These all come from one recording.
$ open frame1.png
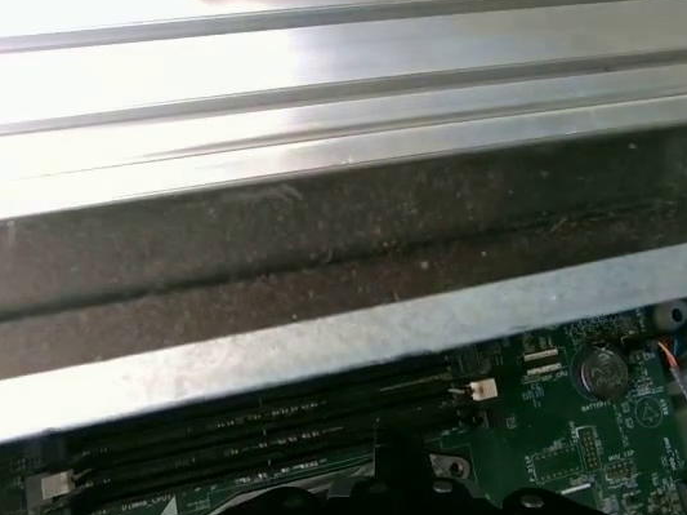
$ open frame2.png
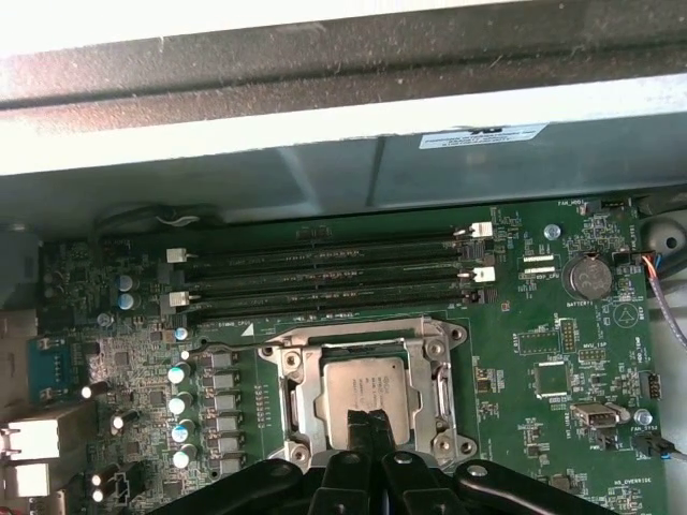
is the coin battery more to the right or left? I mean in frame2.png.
right
